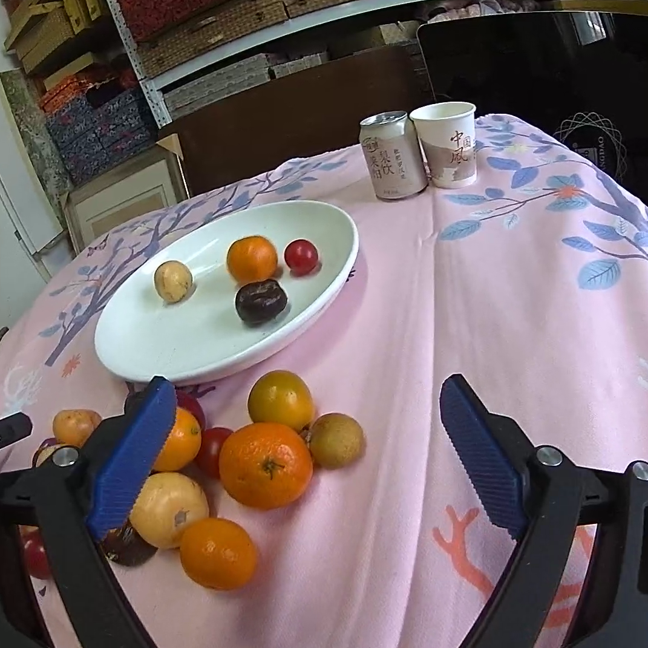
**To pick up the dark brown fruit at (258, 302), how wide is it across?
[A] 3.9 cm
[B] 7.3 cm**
[A] 3.9 cm

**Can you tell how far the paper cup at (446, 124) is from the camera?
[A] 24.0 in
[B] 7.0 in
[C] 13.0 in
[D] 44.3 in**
[C] 13.0 in

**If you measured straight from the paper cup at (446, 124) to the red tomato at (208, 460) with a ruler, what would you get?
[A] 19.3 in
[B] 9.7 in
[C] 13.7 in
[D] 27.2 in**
[C] 13.7 in

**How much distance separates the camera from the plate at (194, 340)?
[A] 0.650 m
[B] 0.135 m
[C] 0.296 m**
[C] 0.296 m

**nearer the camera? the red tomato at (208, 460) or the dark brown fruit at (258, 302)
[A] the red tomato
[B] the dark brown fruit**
[A] the red tomato

